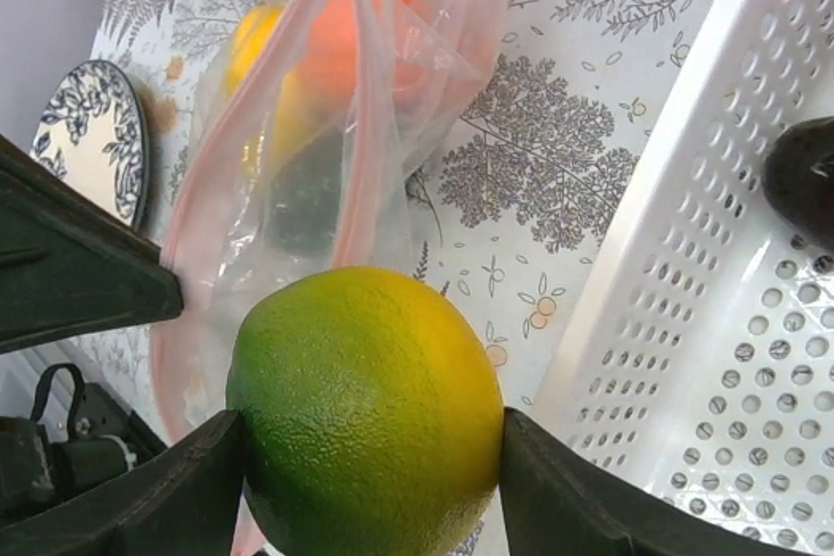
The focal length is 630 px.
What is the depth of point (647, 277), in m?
0.213
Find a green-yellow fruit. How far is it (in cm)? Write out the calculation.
Pixel: (362, 383)
Edges: (250, 445), (499, 394)
Span in pixels = √((499 - 250)² + (445 - 394)²) = 254 px
Real span ≈ 5.4 cm
Distance = focal length · real span / span in pixels = 630 · 5.4 / 254 = 13.4 cm
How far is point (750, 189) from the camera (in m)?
0.239
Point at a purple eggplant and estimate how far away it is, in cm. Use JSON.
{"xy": [825, 169], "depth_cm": 20.3}
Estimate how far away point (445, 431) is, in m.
0.123
